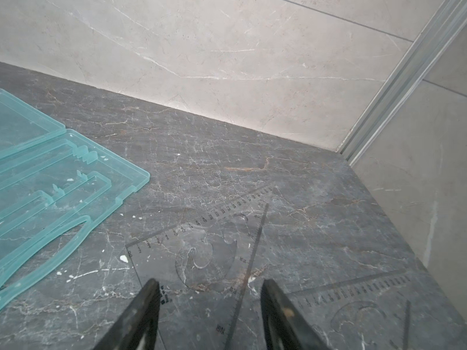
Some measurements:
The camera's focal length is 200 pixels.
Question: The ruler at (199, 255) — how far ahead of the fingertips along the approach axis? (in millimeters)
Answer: Estimated 87 millimeters.

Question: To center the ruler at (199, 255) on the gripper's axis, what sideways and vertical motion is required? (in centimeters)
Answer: Go 1.6 centimeters to the left and 7.5 centimeters down.

